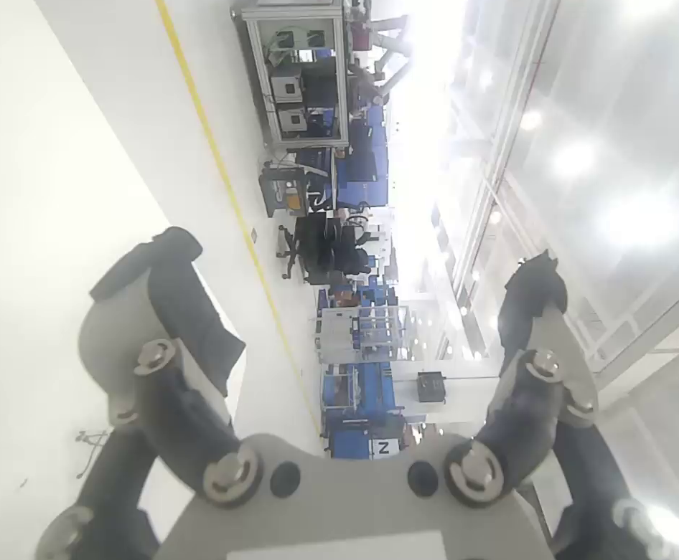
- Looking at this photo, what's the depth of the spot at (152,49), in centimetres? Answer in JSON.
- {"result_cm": 164.8}
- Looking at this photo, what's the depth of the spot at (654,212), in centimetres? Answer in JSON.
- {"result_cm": 374.5}
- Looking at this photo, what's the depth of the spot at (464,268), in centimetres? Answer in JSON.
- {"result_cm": 771.3}
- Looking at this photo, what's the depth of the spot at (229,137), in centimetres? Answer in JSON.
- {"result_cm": 251.2}
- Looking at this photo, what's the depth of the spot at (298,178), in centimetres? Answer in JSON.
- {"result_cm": 332.0}
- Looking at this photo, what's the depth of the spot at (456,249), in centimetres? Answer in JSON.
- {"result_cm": 770.7}
